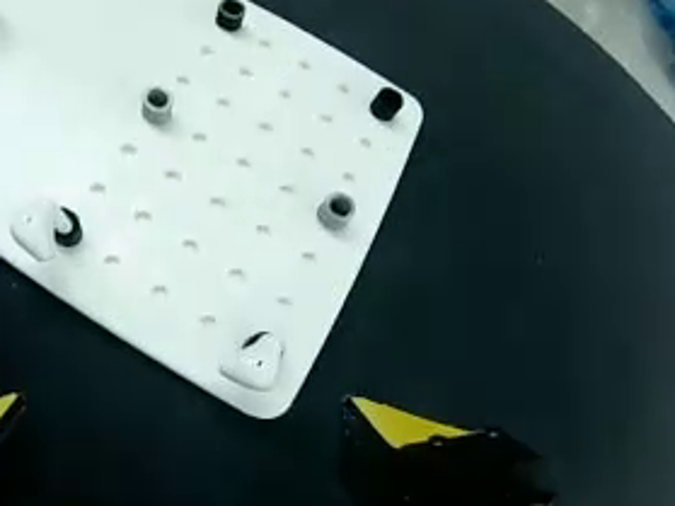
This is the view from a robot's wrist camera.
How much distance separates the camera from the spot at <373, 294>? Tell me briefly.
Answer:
0.208m.
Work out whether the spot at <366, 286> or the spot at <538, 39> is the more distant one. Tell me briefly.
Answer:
The spot at <538, 39>, by depth.
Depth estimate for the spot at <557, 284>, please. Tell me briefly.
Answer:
Close to 0.252m.
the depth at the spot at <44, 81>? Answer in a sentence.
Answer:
I'd estimate 0.172m.
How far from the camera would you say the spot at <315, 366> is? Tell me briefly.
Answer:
Depth: 0.191m.
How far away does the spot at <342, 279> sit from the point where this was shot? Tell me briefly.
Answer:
Estimated at 0.196m.
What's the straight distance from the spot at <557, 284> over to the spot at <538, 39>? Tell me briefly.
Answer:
Estimated: 0.171m.
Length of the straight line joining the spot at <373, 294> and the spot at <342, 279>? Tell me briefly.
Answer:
Around 0.019m, point to point.
